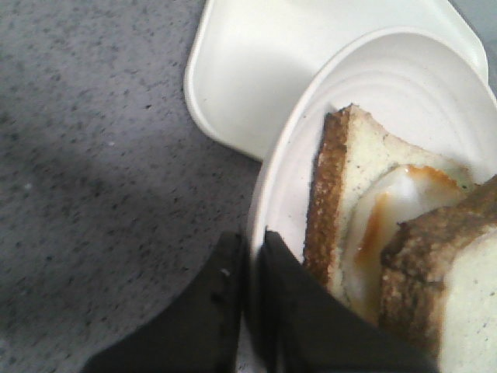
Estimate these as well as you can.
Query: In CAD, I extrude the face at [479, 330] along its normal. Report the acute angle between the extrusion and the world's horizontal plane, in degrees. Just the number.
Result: 72
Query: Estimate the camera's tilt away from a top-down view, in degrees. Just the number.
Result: 38
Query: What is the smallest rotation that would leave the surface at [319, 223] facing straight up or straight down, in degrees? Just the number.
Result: 86
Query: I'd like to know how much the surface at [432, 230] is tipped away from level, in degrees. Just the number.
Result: 76
